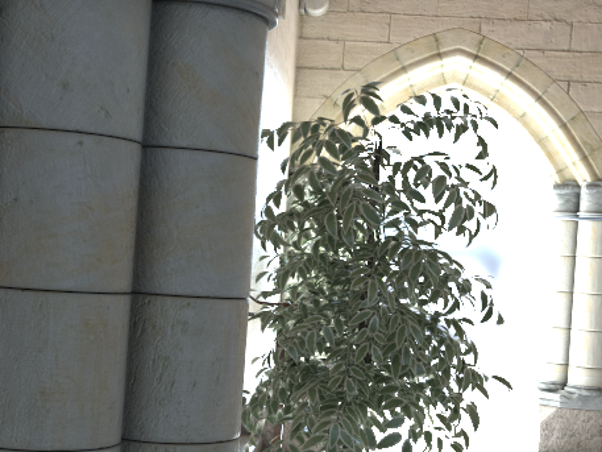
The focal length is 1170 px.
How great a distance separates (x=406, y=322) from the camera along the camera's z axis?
2917mm

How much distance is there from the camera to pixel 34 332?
1.67 metres

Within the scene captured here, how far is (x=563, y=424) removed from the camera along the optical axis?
24.0ft

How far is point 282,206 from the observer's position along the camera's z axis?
7.18 meters

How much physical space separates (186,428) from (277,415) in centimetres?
147

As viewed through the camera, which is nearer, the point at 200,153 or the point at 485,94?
the point at 200,153

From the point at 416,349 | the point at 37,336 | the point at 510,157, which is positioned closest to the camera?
the point at 37,336

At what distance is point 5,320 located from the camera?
1672 mm

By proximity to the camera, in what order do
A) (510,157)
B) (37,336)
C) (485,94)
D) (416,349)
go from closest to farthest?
1. (37,336)
2. (416,349)
3. (485,94)
4. (510,157)

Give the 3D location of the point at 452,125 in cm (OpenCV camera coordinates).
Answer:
(40, -26, 306)

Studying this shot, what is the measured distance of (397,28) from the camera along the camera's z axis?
7.51m

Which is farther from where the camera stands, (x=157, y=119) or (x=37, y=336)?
(x=157, y=119)

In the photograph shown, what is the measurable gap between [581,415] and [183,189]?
19.5 feet

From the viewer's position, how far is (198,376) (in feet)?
6.02

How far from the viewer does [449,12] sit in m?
7.49

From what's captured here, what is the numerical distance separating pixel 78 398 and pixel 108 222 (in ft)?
0.86

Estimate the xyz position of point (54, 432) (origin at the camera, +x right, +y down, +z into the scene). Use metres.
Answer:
(-0.36, 0.30, 1.67)

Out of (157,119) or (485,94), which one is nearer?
(157,119)

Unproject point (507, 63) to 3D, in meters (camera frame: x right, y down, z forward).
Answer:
(1.31, -1.03, 7.46)

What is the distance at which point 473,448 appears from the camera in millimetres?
7540

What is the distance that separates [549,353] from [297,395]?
4740mm

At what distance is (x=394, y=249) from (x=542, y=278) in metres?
6.50

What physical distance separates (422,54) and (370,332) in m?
4.80
